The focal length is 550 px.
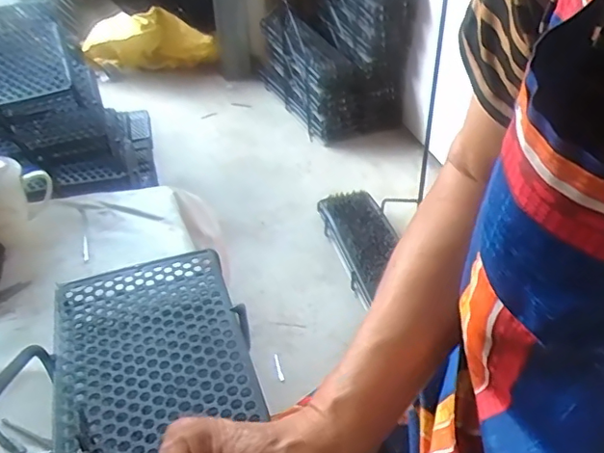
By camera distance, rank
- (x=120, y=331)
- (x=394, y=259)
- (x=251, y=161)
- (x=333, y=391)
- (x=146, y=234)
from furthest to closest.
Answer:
(x=251, y=161)
(x=146, y=234)
(x=120, y=331)
(x=394, y=259)
(x=333, y=391)

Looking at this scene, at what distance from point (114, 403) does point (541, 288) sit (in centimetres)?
33.5

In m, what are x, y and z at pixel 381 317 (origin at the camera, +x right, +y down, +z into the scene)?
(0.048, 0.054, 0.324)

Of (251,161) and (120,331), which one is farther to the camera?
(251,161)

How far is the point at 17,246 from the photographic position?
64.5cm

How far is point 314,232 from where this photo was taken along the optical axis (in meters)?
1.599

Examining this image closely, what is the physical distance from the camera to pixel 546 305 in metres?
0.167

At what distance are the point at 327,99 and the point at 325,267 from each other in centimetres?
71.9

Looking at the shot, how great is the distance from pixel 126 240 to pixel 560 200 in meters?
0.591

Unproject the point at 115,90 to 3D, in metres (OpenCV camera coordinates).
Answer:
(-0.921, -0.672, 2.691)

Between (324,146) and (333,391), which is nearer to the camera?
(333,391)

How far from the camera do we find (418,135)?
6.711 feet

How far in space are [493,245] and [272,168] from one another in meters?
1.726

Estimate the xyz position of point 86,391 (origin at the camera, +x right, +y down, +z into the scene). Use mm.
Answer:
(-161, 123, 408)

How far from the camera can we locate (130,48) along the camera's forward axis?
2518 millimetres

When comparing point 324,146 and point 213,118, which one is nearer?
point 324,146

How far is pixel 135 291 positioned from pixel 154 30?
2311 millimetres

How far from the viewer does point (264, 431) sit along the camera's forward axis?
0.271 m

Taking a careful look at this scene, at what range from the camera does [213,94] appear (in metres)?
2.601

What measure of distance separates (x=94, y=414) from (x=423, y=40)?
1.771 m

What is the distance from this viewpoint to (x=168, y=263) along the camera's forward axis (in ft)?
1.697

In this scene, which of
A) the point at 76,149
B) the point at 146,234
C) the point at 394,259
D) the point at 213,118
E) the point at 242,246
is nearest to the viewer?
the point at 394,259

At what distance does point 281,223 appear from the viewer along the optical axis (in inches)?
64.30
